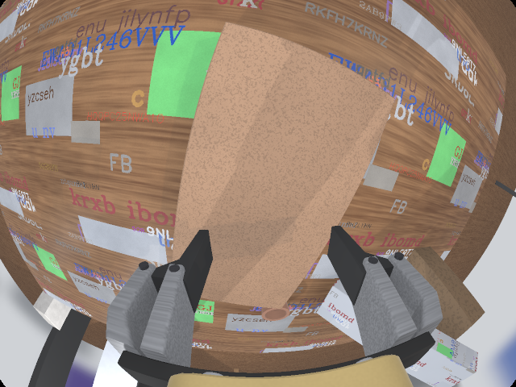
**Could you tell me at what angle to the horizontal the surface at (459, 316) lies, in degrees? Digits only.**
90

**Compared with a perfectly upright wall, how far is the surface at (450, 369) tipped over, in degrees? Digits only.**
38

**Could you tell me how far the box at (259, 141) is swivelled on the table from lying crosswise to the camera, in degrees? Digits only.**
72

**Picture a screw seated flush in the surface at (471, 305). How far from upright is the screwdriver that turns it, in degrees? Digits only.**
90

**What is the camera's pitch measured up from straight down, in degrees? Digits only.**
26

